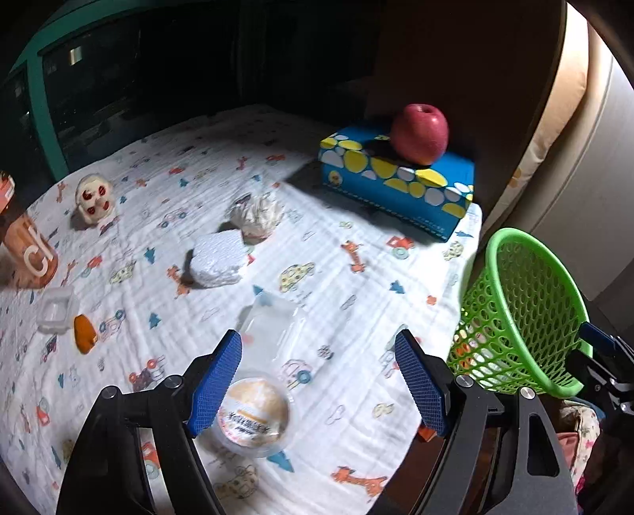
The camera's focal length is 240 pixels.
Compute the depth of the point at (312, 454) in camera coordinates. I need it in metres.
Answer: roughly 0.16m
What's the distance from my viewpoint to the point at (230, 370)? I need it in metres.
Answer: roughly 0.10m
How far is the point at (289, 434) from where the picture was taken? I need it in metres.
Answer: roughly 0.16m
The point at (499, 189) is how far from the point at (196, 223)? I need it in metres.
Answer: roughly 0.52m
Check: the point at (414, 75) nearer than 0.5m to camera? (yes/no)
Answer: yes
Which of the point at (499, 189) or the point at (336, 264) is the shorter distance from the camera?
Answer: the point at (336, 264)
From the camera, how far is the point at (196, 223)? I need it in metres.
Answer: roughly 0.31m
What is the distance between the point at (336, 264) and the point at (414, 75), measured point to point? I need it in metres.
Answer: roughly 0.36m
